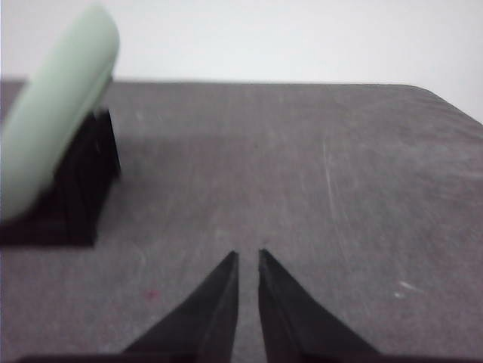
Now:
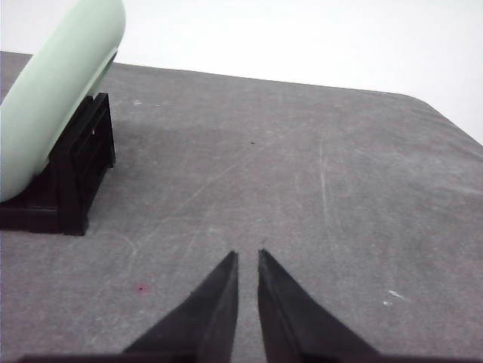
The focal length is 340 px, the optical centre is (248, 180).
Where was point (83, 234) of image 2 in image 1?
[92, 246]
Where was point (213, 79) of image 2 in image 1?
[213, 86]
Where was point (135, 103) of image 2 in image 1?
[137, 116]
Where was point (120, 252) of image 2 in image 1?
[129, 262]
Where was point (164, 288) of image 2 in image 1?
[173, 294]
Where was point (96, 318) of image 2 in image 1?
[108, 326]
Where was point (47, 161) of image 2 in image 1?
[52, 179]
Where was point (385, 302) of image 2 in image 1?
[397, 295]
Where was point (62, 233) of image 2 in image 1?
[72, 246]
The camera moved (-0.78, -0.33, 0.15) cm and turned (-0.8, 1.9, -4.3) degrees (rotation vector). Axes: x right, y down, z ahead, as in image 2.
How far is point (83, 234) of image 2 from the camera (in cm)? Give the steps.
Same point in image 1: (92, 246)
Lens distortion: small
Without the rotation = (92, 246) rotated by (0.8, -1.9, 4.3) degrees = (74, 230)
Shift in x = 74 - 83 = -9 px, too small to triangulate
Depth by eye ≈ 28.2 cm
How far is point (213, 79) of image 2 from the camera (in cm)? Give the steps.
Same point in image 1: (213, 86)
Lens distortion: small
Without the rotation = (213, 86) rotated by (0.8, -1.9, 4.3) degrees = (209, 78)
Shift in x = 209 - 213 = -4 px, too small to triangulate
Depth by eye ≈ 66.5 cm
